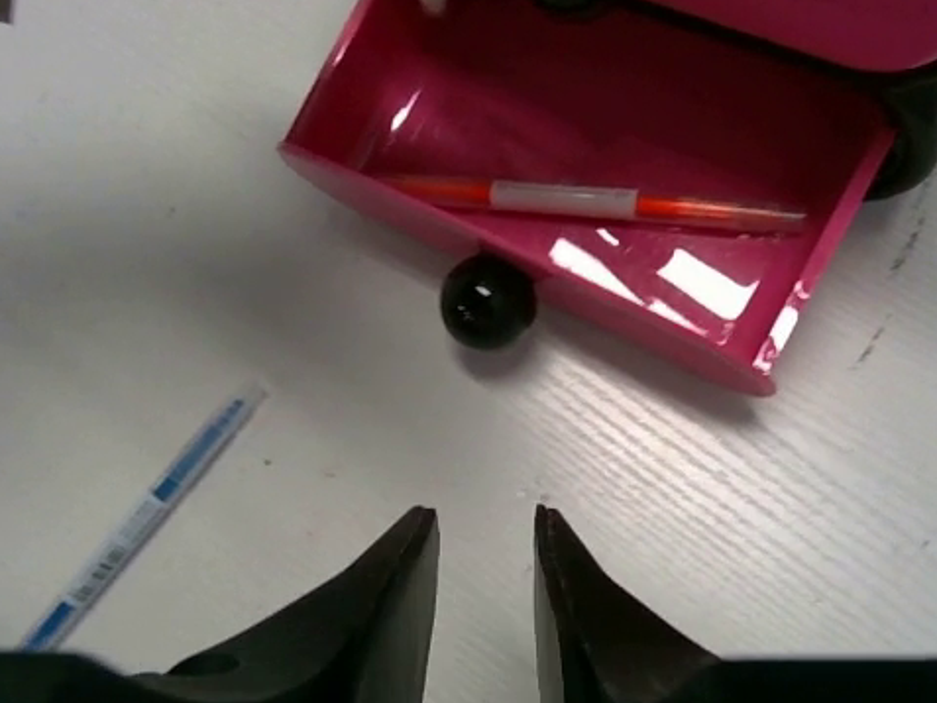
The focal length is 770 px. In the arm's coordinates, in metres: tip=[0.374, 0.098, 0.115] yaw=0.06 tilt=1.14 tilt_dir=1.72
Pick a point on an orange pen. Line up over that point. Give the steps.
Orange pen: pixel (631, 205)
Where the gripper would land: (556, 568)
Offset right in the image ~ 0.028 m
Offset up in the image ~ 0.115 m
Image right, in the arm's axes = (cos(yaw), sin(yaw)) = (cos(0.06), sin(0.06)) = (0.998, 0.060)
Image up, in the arm's axes = (-sin(yaw), cos(yaw)) = (-0.060, 0.998)
Move = offset right * image right + offset up * image up = 0.028 * (0.998, 0.060) + 0.115 * (-0.060, 0.998) = (0.021, 0.116) m
Target = tip + move = (0.374, 0.098) + (0.021, 0.116) = (0.395, 0.214) m
Distance to move = sqrt(0.021**2 + 0.116**2) = 0.118 m
Already lined up (within 0.02 m)? 0.118 >= 0.02, so no
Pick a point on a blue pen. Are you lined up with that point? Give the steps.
Blue pen: pixel (116, 552)
Where the gripper would land: (556, 568)
Offset right in the image ~ -0.161 m
Offset up in the image ~ 0.006 m
Image right, in the arm's axes = (cos(yaw), sin(yaw)) = (cos(0.06), sin(0.06)) = (0.998, 0.060)
Image up, in the arm's axes = (-sin(yaw), cos(yaw)) = (-0.060, 0.998)
Move = offset right * image right + offset up * image up = -0.161 * (0.998, 0.060) + 0.006 * (-0.060, 0.998) = (-0.161, -0.004) m
Target = tip + move = (0.374, 0.098) + (-0.161, -0.004) = (0.213, 0.094) m
Distance to move = sqrt((-0.161)**2 + (-0.004)**2) = 0.161 m
Lined up (within 0.02 m)? 0.161 >= 0.02, so no
